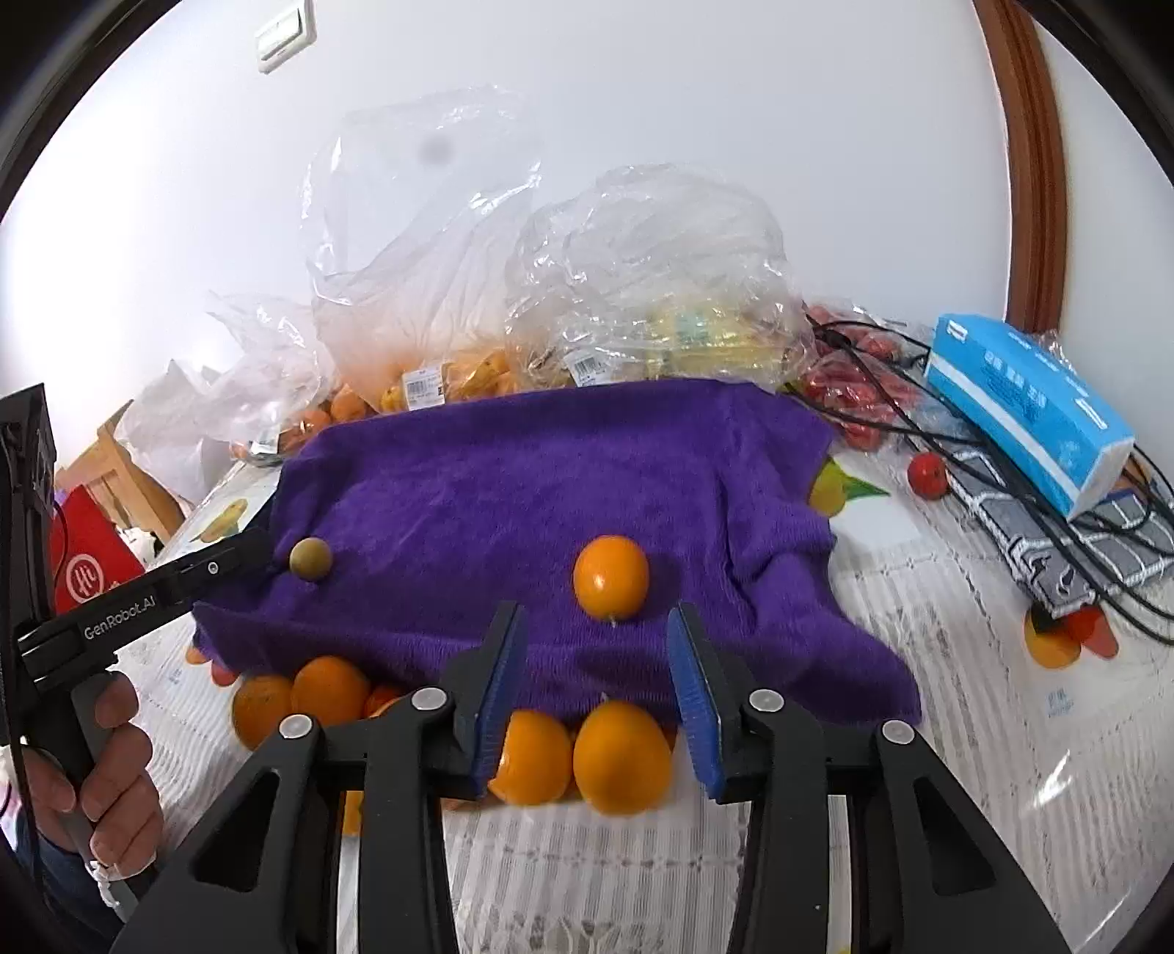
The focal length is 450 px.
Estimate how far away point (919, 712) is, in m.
0.124
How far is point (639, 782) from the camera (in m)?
0.116
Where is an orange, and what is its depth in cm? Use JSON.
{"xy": [611, 577], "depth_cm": 17.6}
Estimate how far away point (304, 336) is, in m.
0.287
